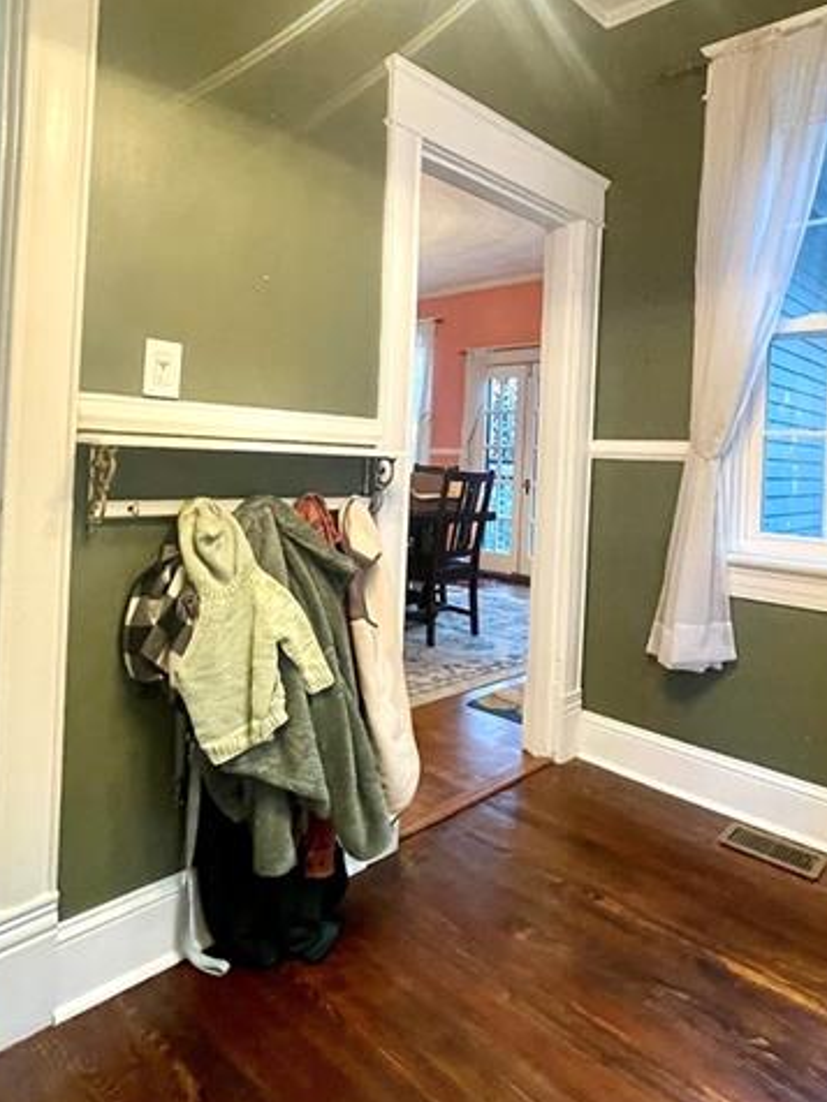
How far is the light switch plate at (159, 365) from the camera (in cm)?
153.5
